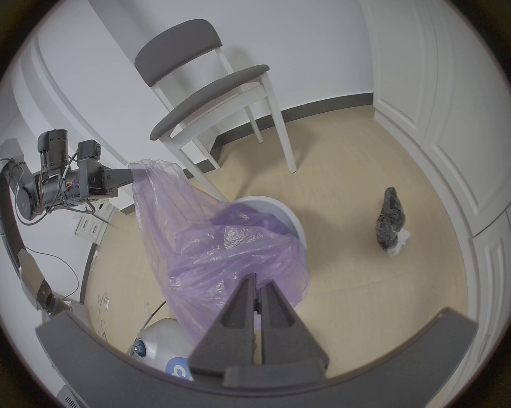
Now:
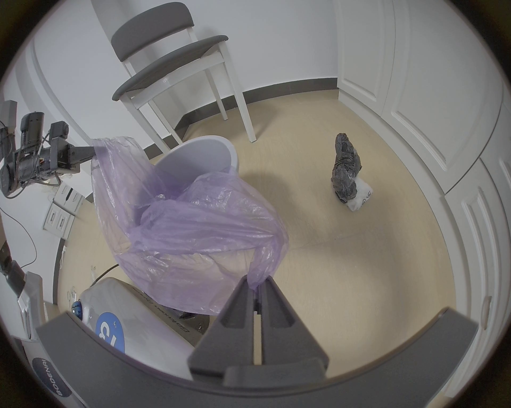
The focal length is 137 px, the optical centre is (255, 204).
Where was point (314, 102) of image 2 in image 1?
[350, 123]
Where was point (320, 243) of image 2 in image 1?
[359, 286]
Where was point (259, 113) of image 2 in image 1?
[295, 136]
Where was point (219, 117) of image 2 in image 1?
[254, 138]
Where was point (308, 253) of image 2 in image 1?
[347, 295]
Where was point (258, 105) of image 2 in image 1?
[292, 125]
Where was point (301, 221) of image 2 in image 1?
[343, 264]
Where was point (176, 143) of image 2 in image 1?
[212, 167]
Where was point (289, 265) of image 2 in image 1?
[329, 305]
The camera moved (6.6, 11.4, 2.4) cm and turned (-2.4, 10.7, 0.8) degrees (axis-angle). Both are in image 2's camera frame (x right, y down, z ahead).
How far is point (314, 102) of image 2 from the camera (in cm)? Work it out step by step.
In image 1: (350, 123)
Lens distortion: too large to triangulate
Estimated depth ≈ 68.7 cm
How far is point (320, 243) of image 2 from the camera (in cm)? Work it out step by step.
In image 1: (359, 286)
Lens distortion: too large to triangulate
Estimated depth ≈ 32.7 cm
